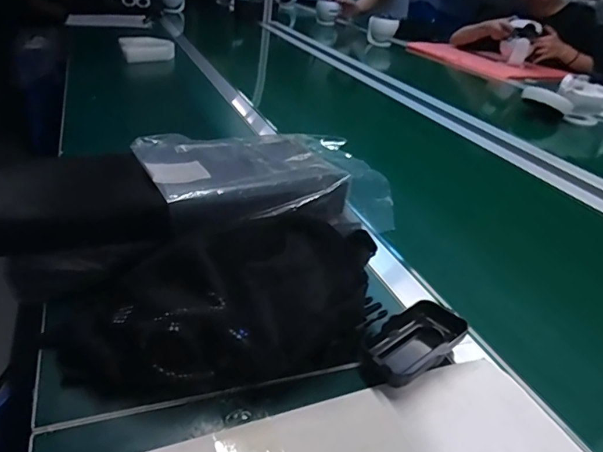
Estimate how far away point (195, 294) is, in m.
0.371
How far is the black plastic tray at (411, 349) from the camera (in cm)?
41.8
